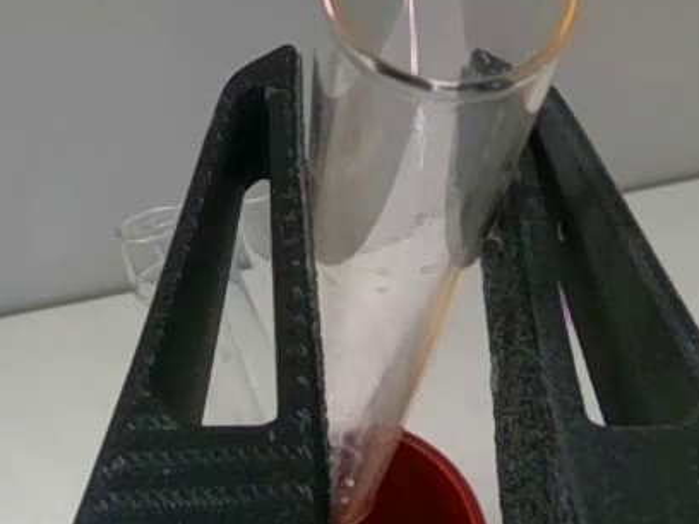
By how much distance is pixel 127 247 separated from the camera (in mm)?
464

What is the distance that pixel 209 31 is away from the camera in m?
0.393

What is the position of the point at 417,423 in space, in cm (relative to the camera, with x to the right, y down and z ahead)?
(2.4, 5.8, 42.2)

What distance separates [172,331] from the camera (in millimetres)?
94

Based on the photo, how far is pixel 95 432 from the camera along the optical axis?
17.44 inches

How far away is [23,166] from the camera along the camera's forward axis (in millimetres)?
430

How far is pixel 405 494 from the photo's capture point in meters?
0.319

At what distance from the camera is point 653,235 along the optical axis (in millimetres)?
463

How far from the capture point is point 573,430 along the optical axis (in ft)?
0.275

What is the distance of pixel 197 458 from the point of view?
8.3cm

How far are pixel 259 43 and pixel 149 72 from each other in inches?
1.67

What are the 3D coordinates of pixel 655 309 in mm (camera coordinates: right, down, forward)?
(25, 4, 94)

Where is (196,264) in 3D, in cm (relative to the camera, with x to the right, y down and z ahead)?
(-1.4, 0.0, 10.1)
